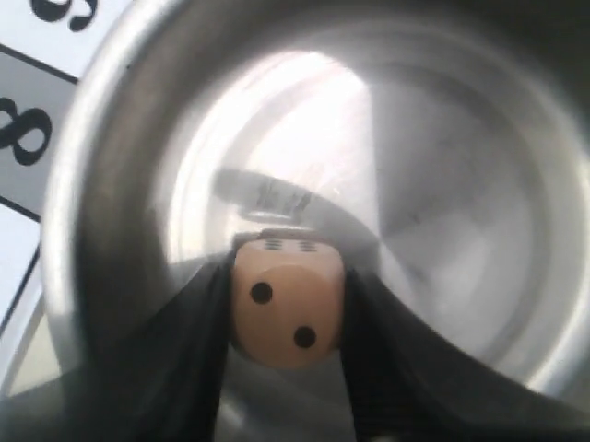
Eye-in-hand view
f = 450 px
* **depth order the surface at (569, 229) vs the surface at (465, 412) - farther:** surface at (569, 229)
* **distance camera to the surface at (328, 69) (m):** 0.15
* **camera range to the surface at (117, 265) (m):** 0.13
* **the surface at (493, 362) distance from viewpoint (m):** 0.15
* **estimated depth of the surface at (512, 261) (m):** 0.15
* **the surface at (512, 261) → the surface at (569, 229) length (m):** 0.02
